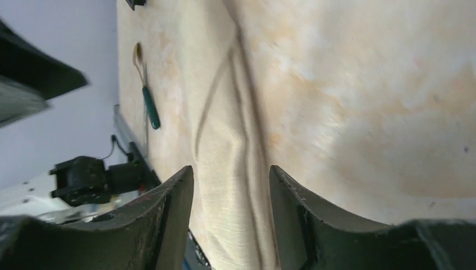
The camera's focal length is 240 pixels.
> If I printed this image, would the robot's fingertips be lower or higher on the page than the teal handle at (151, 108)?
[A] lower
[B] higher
A
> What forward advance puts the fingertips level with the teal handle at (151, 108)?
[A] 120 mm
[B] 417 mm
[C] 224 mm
C
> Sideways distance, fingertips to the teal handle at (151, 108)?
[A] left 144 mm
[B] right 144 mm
A
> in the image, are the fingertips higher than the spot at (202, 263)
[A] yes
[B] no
A
